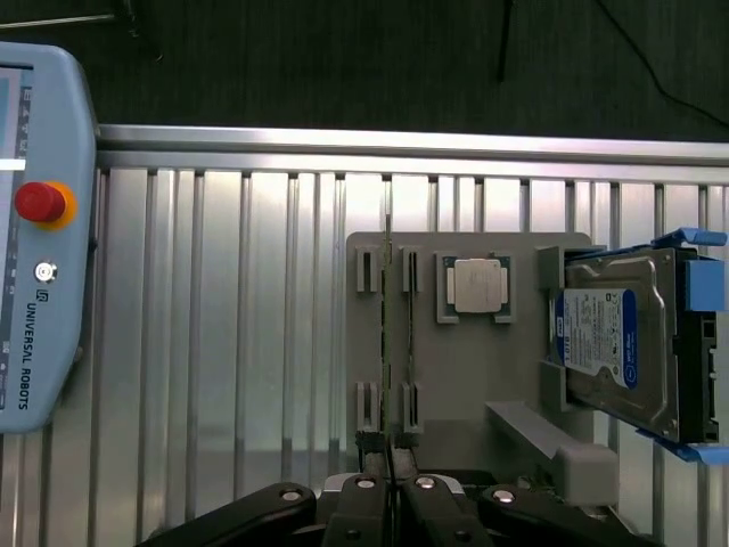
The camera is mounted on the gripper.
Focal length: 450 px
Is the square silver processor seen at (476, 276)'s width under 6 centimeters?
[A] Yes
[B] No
A
